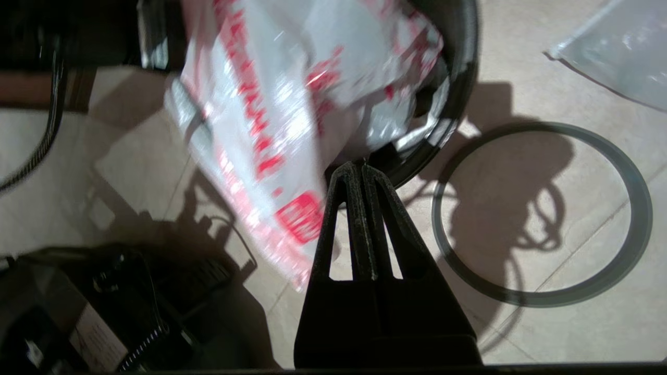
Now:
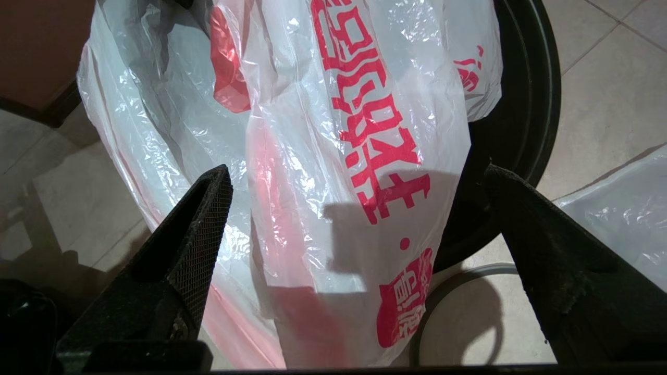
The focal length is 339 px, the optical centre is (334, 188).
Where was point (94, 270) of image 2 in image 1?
[165, 222]
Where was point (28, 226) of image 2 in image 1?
[105, 200]
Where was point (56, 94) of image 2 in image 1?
[71, 81]
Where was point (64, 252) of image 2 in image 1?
[139, 213]
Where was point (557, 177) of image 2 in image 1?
[554, 17]
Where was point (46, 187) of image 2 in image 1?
[103, 166]
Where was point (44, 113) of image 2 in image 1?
[70, 103]
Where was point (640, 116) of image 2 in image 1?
out of view
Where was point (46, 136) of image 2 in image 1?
[81, 122]
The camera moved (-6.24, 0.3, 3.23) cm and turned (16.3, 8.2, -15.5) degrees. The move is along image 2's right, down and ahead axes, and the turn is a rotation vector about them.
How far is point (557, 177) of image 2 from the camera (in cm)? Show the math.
Same point in image 1: (554, 17)
Lens distortion: small
With the camera's turn undone = (554, 17) rotated by (-16.3, -8.2, 15.5) degrees = (498, 181)
Disparity in x = 498 - 557 = -59 px
Pixels from centre = 498 - 334 = 164 px
Depth = (focal length × move right - pixels from centre × move ahead) / disparity = (339 × (-6.24) - 164 × 3.23) / (-59) = (-2115.36 - 529.72) / (-59) = -2645.08 / (-59) = 44.8 cm
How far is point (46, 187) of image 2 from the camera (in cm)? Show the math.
Same point in image 1: (103, 166)
Lens distortion: small
With the camera's turn undone = (103, 166) rotated by (-16.3, -8.2, 15.5) degrees = (29, 190)
Disparity in x = 29 - 46 = -17 px
Pixels from centre = 29 - 334 = -305 px
Depth = (focal length × move right - pixels from centre × move ahead) / disparity = (339 × (-6.24) - (-305) × 3.23) / (-17) = (-2115.36 - (-985.15)) / (-17) = -1130.21 / (-17) = 66.5 cm
